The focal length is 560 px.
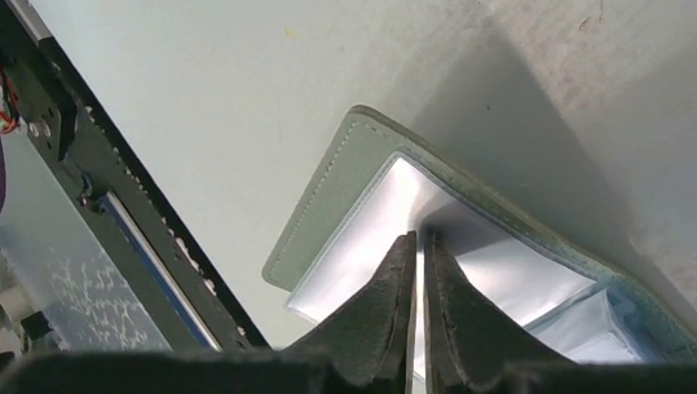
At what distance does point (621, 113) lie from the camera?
117mm

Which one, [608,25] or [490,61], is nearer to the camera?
[608,25]

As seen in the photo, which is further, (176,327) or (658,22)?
(176,327)

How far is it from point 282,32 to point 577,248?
4.63 inches

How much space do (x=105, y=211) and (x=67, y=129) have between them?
58 mm

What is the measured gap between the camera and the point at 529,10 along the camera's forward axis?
122 millimetres

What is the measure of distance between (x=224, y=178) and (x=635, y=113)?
0.191m

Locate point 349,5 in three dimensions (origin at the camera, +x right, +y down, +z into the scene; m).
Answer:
(0.001, -0.056, 0.162)

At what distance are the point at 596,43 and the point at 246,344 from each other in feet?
0.873

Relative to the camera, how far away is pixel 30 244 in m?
0.619

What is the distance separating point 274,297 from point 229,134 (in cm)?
8.5

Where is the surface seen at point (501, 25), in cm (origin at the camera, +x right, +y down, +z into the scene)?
(3.7, -4.1, 12.9)

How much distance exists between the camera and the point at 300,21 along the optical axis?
0.181 meters

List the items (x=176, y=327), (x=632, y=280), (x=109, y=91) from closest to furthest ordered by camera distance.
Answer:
(x=632, y=280) → (x=109, y=91) → (x=176, y=327)

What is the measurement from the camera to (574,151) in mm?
129

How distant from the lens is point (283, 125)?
8.34 inches

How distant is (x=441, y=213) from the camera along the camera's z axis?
14.1cm

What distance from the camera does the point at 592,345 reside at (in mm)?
133

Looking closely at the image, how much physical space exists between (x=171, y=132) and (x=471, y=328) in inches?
9.02

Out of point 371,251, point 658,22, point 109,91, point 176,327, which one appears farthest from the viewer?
point 176,327

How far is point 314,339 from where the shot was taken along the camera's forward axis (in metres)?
0.083

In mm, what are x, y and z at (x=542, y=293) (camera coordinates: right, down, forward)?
(53, 26, 147)
